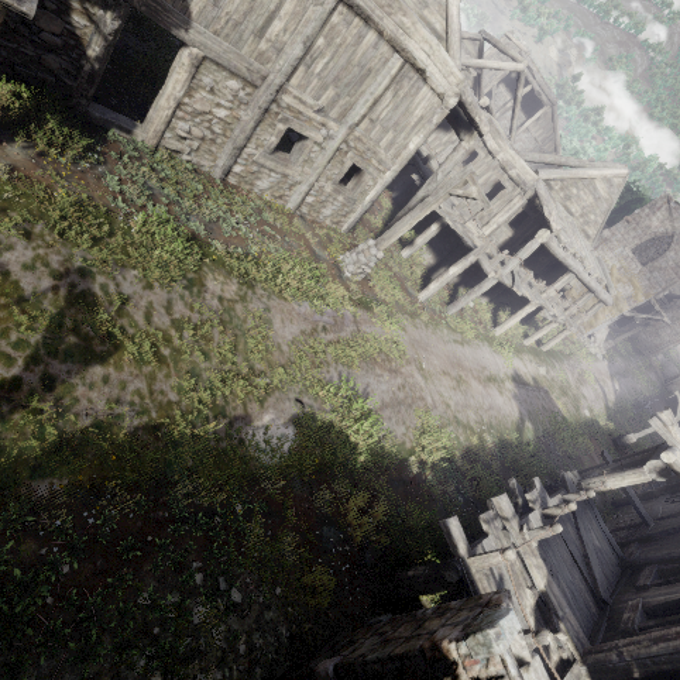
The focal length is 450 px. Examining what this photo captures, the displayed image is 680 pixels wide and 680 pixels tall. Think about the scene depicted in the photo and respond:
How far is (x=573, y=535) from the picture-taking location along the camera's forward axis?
10.7 m

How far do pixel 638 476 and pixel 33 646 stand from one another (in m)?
12.9

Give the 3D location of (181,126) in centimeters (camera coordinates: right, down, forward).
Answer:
(-349, -480, 1011)

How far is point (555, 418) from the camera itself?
20.9 m

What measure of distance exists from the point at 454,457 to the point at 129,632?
9120 mm

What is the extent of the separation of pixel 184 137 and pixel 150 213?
8.09ft

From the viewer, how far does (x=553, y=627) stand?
8209 mm

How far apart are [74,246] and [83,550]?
4.50 meters

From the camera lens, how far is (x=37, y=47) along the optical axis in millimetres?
8102

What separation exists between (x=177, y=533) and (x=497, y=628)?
14.0ft

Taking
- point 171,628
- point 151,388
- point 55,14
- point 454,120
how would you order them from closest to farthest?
point 171,628 < point 151,388 < point 55,14 < point 454,120

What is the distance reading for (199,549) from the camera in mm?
6680

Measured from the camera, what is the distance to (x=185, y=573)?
21.0ft

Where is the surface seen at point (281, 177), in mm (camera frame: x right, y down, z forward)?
(-1564, -4516, 12320)

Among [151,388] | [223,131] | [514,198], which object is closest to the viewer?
[151,388]

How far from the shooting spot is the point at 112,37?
8.26m

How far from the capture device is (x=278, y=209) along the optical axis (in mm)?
12927

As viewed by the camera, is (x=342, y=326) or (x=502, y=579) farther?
(x=342, y=326)

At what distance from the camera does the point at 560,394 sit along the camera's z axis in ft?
80.1

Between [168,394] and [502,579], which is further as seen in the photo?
[502,579]

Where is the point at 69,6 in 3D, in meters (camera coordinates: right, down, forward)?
(-4.57, -5.71, 7.75)

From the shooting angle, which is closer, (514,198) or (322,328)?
(322,328)

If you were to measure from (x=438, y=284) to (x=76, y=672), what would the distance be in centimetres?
1421
